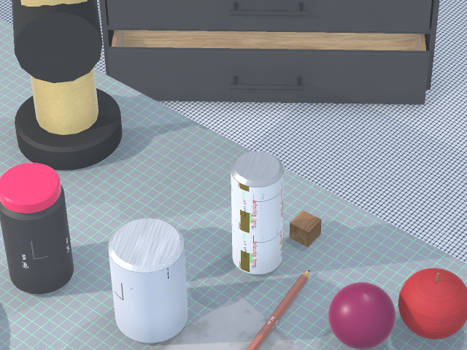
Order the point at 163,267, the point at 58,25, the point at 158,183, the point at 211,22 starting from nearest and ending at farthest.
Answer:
1. the point at 163,267
2. the point at 58,25
3. the point at 158,183
4. the point at 211,22

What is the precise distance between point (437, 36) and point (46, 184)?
168.8cm

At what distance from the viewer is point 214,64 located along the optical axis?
2.684m

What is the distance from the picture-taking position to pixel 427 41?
9.032 ft

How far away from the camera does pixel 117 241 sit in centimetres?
134.6

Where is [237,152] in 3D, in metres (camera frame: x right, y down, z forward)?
(0.005, -0.027, 1.609)

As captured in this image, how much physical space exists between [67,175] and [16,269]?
0.190 metres

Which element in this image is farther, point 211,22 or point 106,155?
point 211,22

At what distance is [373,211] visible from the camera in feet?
8.290

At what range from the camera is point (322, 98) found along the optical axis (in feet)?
8.955

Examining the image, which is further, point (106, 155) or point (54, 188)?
point (106, 155)

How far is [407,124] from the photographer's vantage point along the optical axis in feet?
8.881

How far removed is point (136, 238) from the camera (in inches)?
53.10

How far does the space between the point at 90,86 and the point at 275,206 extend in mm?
290

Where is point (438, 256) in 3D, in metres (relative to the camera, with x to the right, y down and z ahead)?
(0.218, 0.087, 1.480)

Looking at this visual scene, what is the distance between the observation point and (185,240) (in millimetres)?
1503

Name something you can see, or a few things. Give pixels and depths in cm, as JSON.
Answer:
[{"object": "cube", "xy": [305, 228], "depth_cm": 147.9}, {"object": "jar", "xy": [35, 228], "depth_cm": 137.6}]

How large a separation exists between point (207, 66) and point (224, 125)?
0.120 meters
